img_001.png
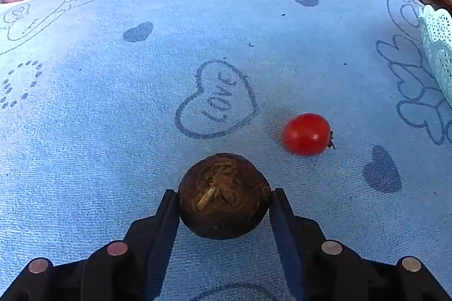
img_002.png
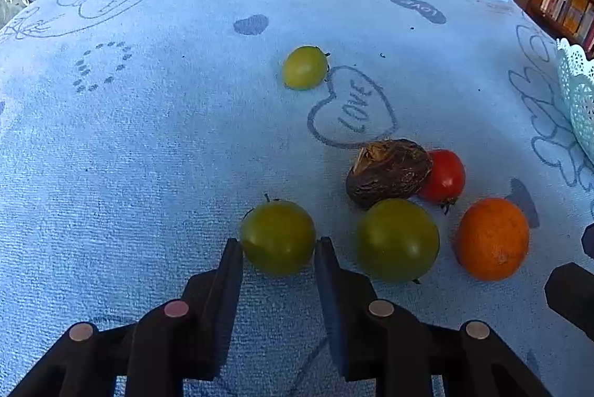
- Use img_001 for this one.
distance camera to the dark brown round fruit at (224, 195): 10.7 centimetres.
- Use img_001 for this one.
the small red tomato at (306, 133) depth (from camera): 15.4 centimetres.
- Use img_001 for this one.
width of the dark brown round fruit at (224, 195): 3.9 centimetres.
